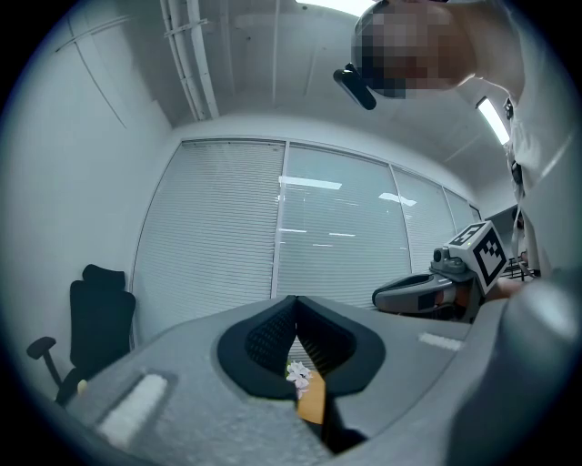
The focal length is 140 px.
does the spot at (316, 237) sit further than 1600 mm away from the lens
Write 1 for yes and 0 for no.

0

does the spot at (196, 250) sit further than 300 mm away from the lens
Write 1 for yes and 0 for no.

1

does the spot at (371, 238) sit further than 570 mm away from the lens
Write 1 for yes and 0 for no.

1

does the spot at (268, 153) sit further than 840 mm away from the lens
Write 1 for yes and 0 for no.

1

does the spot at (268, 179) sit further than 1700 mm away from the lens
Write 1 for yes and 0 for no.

0

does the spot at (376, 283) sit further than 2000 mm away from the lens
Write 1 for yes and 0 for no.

0

